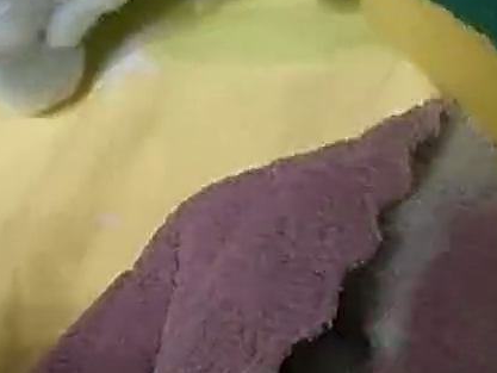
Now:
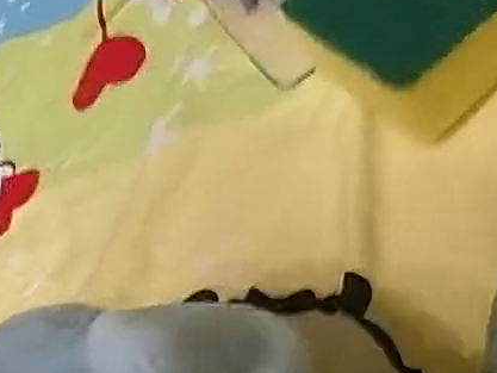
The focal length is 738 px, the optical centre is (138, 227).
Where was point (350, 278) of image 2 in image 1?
hidden
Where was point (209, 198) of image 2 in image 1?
[193, 165]
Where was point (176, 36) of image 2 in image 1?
out of view
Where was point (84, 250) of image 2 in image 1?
out of view
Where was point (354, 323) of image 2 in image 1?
out of view
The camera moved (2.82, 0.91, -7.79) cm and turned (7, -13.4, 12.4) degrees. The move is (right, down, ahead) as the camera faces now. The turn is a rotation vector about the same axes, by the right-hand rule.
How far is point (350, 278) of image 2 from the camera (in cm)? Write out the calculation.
Same point in image 1: hidden, so can't triangulate
Depth by eye ≈ 19.6 cm
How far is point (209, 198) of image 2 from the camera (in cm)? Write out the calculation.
Same point in image 1: (193, 165)
Lens distortion: small
Corrected for the turn = (193, 165) rotated by (-7, 13.4, -12.4) degrees = (366, 224)
Shift in x = 366 - 209 = 157 px
Pixels from centre = 366 - 138 = 228 px
Depth = (focal length * move right - pixels from centre * move ahead) / shift = (738 * 2.82 - 228 * (-7.79)) / 157 = (2081.16 - (-1776.12)) / 157 = 3857.28 / 157 = 24.6 cm
